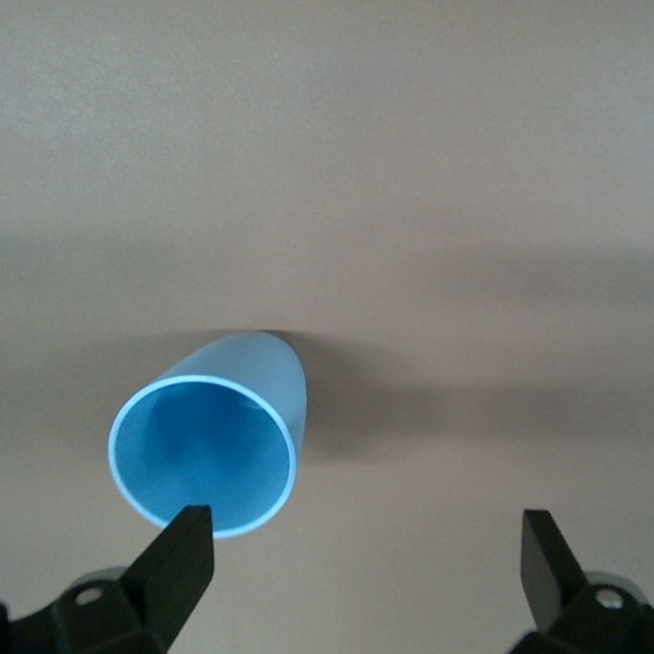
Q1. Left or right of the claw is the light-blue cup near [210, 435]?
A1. left

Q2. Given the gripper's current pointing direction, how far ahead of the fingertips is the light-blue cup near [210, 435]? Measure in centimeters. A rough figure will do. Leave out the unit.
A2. 13

